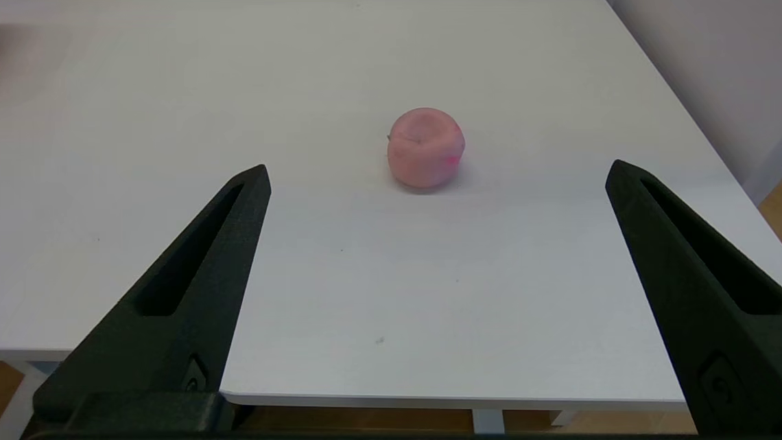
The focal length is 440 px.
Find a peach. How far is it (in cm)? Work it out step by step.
Position in the image: (427, 142)
Edge pixels: (412, 186), (437, 109)
Size in pixels = sqrt((437 - 412)^2 + (186 - 109)^2) = 81 px
Physical size ≈ 6.2 cm
Depth = focal length * physical size / size in pixels = 440 * 6.2 / 81 = 33.7 cm
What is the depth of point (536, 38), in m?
0.53
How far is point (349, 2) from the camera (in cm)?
62.2
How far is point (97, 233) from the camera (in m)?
0.32
